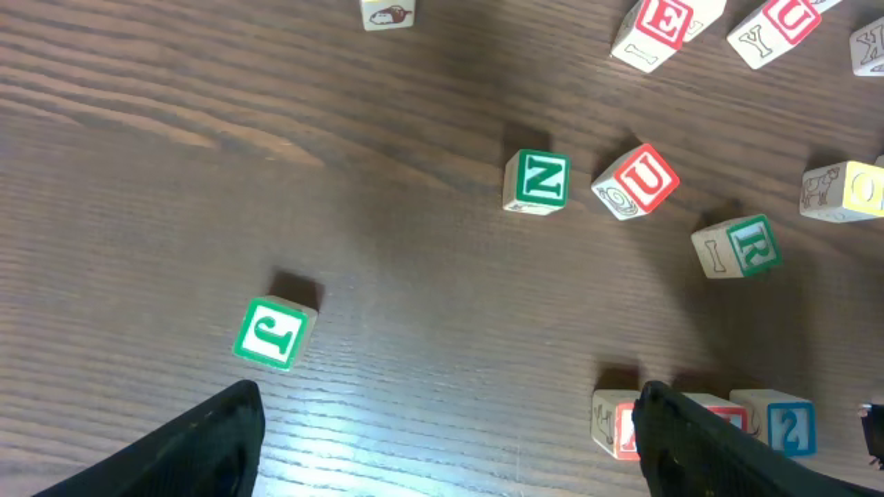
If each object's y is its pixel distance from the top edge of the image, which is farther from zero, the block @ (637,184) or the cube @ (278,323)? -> The cube.
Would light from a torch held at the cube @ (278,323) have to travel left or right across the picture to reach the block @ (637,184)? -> Right.
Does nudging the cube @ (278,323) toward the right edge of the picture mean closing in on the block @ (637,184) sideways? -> Yes.
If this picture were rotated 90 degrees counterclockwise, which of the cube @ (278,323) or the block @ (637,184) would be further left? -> The block.
